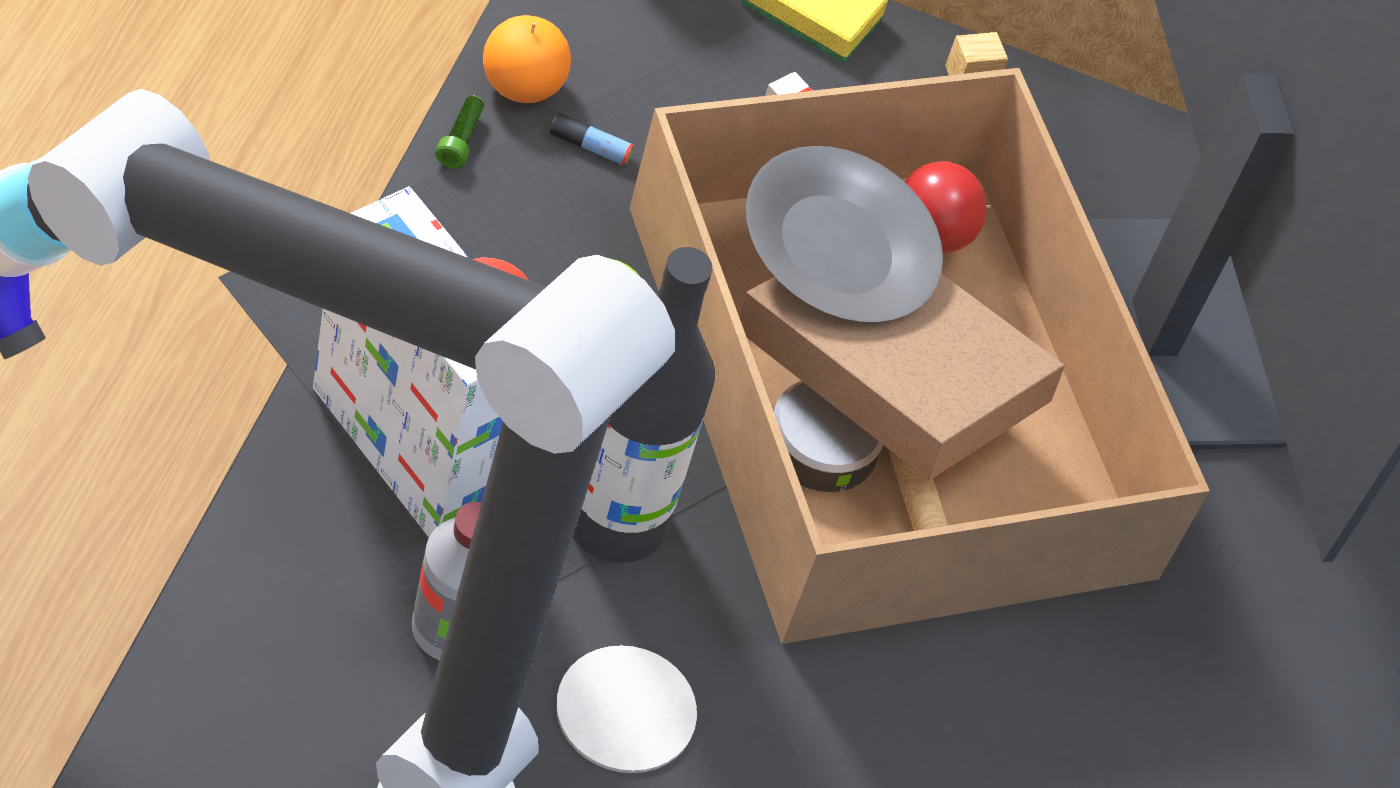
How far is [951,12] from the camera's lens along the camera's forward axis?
269.8cm

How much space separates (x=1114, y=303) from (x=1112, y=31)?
520mm

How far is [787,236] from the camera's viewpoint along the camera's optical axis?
2.204 m

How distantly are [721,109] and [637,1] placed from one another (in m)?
0.247

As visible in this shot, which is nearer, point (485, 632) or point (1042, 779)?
point (485, 632)

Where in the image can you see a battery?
[591,139]

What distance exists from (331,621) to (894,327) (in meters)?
0.466

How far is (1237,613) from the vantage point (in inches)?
86.79

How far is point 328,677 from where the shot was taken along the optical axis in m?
2.037

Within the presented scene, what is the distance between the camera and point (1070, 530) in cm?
210.1

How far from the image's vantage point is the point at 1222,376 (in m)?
2.319

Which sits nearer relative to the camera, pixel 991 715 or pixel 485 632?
pixel 485 632

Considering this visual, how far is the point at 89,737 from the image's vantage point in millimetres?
1979

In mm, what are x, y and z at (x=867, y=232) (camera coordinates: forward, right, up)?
(2234, 126, 121)

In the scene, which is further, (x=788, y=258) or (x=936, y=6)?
(x=936, y=6)

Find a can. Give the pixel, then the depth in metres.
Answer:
[824,441], 2.179 metres

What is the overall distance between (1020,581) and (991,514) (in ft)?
0.270

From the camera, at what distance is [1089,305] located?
224.3 centimetres

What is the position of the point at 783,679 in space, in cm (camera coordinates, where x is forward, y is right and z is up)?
(210.1, 5.9, -20.2)
